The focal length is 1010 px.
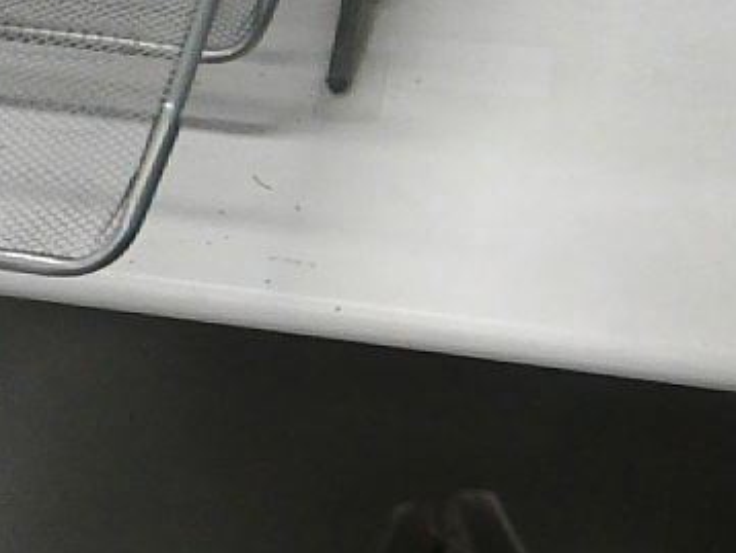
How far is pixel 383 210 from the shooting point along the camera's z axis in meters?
0.434

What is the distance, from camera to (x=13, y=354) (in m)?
1.225

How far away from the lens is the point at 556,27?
1.567 ft

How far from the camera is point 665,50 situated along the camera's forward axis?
0.467m

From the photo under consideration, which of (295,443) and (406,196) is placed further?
(295,443)

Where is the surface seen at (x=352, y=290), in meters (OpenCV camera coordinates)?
(-0.006, 0.006, 0.417)

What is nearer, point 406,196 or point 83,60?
point 406,196

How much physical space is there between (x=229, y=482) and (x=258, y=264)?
771 millimetres

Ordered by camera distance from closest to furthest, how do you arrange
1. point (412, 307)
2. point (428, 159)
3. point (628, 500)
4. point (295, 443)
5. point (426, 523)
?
point (426, 523) < point (412, 307) < point (428, 159) < point (628, 500) < point (295, 443)

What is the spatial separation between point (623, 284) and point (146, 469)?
871 mm

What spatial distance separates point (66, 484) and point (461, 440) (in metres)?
0.451

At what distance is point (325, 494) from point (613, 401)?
1.099 feet

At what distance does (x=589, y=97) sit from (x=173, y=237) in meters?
0.194

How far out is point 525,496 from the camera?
1087 mm

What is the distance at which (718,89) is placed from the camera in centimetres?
45.3

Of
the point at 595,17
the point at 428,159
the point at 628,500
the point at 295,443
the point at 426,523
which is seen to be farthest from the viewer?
the point at 295,443

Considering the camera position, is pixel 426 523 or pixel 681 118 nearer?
pixel 426 523

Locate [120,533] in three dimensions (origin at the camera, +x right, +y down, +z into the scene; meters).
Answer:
(-0.274, 0.285, 1.141)

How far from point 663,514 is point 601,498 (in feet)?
0.219

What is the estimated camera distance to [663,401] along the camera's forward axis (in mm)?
1087

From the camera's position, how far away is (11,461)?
1.197 m

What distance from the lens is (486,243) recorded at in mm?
422

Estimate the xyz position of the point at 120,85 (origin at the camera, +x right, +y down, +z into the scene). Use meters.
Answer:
(-0.113, -0.088, 0.478)
